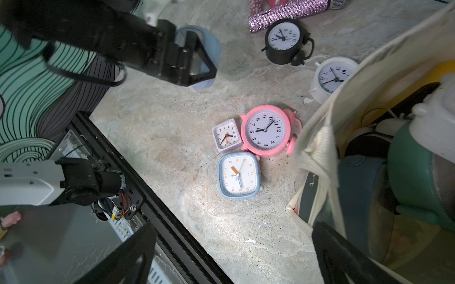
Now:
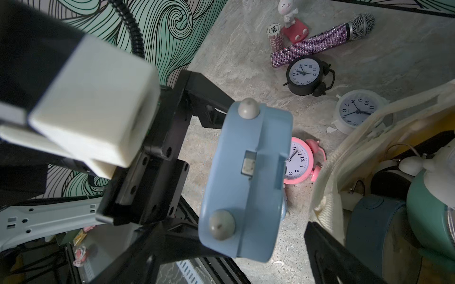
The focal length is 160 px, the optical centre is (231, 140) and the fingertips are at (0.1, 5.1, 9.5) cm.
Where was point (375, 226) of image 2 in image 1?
[360, 183]
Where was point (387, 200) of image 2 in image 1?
[369, 158]
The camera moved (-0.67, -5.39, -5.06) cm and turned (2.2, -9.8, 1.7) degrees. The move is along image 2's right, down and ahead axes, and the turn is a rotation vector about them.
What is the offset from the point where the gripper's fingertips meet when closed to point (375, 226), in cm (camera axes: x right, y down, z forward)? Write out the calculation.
Match in image 1: (360, 183)
Lens distortion: small
Without the rotation = (360, 183) rotated by (-2.2, 9.8, -1.7) degrees = (417, 193)
Shift in x = 417 - 375 = 42 px
Pixels from centre = 417 - 231 = 186 px
Depth = (focal length × move right - pixels from centre × move ahead) / shift = (160 × (-0.67) - 186 × (-5.06)) / 42 = (-107.2 - (-941.16)) / 42 = 833.96 / 42 = 19.9 cm
Right of the camera ≈ 17.9 cm
Down from the camera ≈ 10.1 cm
From the fingertips = (right, down, depth) - fingertips = (17.9, 10.1, 19.9) - (0.1, 5.1, 9.5) = (17.8, 5.0, 10.4) cm
Between the fingers? no
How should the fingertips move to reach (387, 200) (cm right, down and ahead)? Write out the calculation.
Match in image 1: (369, 158)
Lens distortion: small
Without the rotation = (369, 158) rotated by (-2.2, 9.8, -1.7) degrees = (427, 163)
Shift in x = 427 - 387 = 40 px
Pixels from centre = 427 - 231 = 196 px
Depth = (focal length × move right - pixels from centre × move ahead) / shift = (160 × (-0.67) - 196 × (-5.06)) / 40 = (-107.2 - (-991.76)) / 40 = 884.56 / 40 = 22.1 cm
Right of the camera ≈ 21.6 cm
Down from the camera ≈ 7.8 cm
From the fingertips = (right, down, depth) - fingertips = (21.6, 7.8, 22.1) - (0.1, 5.1, 9.5) = (21.5, 2.7, 12.6) cm
Between the fingers? no
